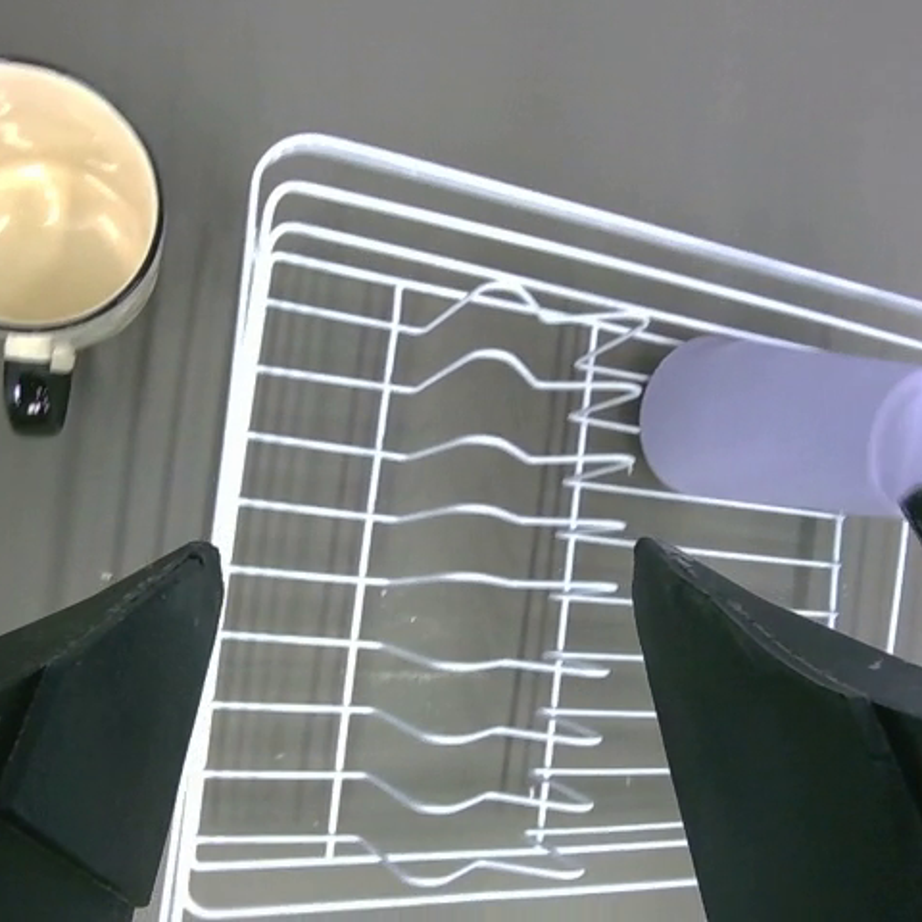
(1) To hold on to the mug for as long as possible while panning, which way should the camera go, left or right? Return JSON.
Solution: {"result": "left"}
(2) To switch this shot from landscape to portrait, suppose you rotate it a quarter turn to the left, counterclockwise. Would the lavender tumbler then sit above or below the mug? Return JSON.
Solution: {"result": "above"}
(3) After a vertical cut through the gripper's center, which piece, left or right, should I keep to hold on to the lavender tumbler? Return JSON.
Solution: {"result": "right"}
